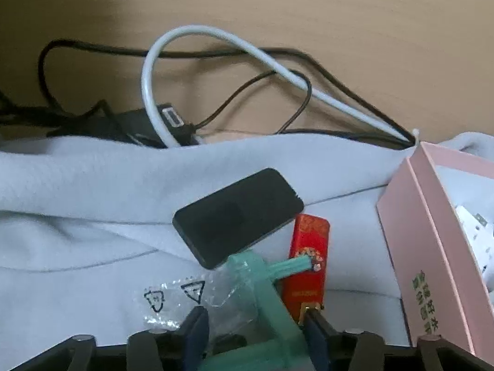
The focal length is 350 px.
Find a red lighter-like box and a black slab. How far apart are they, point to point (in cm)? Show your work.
Red lighter-like box: pixel (305, 287), depth ≈ 18.6 cm
Black slab: pixel (237, 217), depth ≈ 20.8 cm
Gap across the image ≈ 5.5 cm
Depth gap = 20.8 - 18.6 = 2.2 cm
Distance = √(gap across the image² + depth gap²) = √(5.5² + 2.2²) = 5.9 cm
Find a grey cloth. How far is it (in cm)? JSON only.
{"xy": [22, 251], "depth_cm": 17.2}
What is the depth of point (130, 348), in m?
0.086
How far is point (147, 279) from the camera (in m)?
0.186
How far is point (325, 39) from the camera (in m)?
0.247
